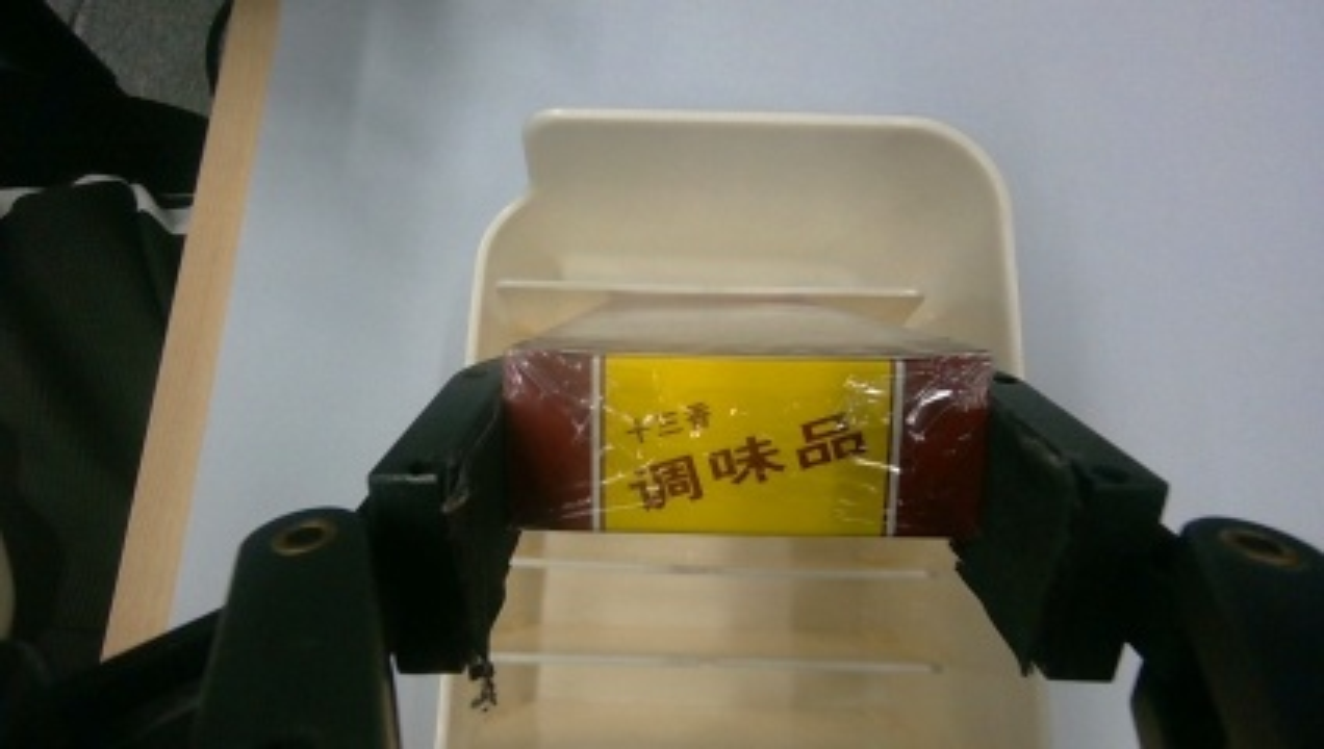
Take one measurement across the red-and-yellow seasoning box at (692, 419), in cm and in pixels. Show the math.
Actual span ≈ 5.3 cm
Edges: (507, 419), (985, 419)
Span in the image = 985 − 507 = 478 px
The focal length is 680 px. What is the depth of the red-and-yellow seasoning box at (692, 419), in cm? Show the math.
Depth = focal length × actual span ÷ span in the image = 680 × 5.3 ÷ 478 = 7.5 cm
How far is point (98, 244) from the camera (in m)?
0.302
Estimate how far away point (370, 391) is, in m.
0.253
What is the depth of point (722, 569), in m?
0.236
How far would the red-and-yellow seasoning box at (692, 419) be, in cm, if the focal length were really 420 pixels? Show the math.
Depth = focal length × actual span ÷ span in the image = 420 × 5.3 ÷ 478 = 4.7 cm
